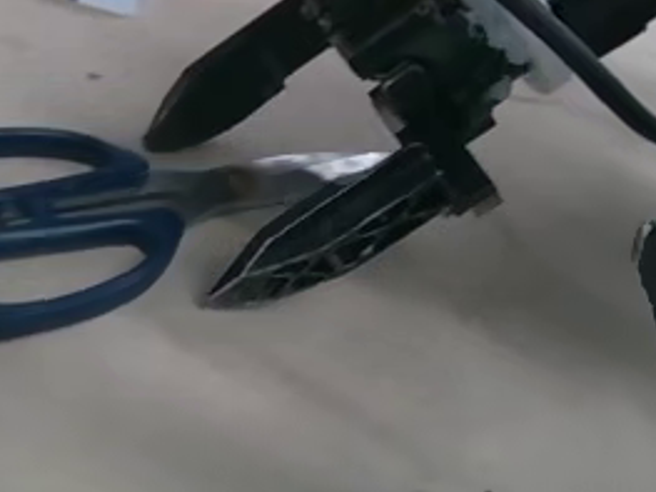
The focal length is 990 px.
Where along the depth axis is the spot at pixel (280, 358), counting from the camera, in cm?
Approximately 27.4 cm.
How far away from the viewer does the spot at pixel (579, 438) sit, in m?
The camera is 0.283 m from the spot at pixel (579, 438).
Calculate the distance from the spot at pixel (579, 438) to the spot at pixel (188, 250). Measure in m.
Around 0.121 m, point to point.
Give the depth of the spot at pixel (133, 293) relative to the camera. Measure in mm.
About 273 mm from the camera.
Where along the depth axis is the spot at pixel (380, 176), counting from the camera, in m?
The spot at pixel (380, 176) sits about 0.274 m away.
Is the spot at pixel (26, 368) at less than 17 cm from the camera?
no
